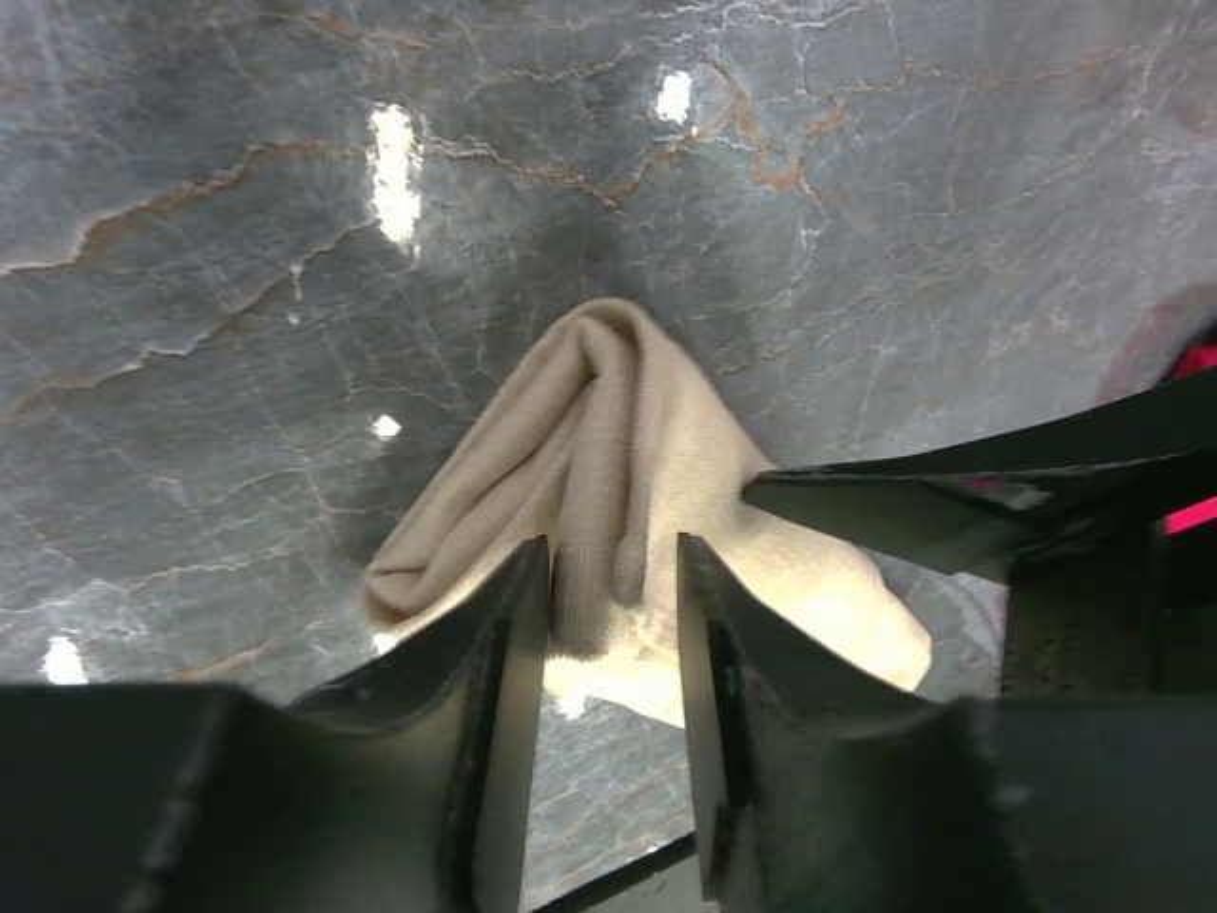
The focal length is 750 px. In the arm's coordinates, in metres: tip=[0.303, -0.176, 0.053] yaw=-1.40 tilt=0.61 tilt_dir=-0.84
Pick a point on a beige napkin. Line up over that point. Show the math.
Beige napkin: pixel (605, 451)
Going straight down, the gripper lands at: (568, 506)
Offset right in the image ≈ 0.011 m
Offset up in the image ≈ 0.010 m
Image right, in the arm's axes = (cos(yaw), sin(yaw)) = (cos(-1.40), sin(-1.40)) = (0.170, -0.985)
Image up, in the arm's axes = (-sin(yaw), cos(yaw)) = (0.985, 0.170)
Move = offset right × image right + offset up × image up = 0.011 × (0.170, -0.985) + 0.010 × (0.985, 0.170) = (0.012, -0.009) m
Target = tip + move = (0.303, -0.176) + (0.012, -0.009) = (0.315, -0.185) m
Distance to move = √(0.012² + (-0.009)²) = 0.015 m
Lined up already (within 0.02 m)? 0.015 < 0.02, so yes
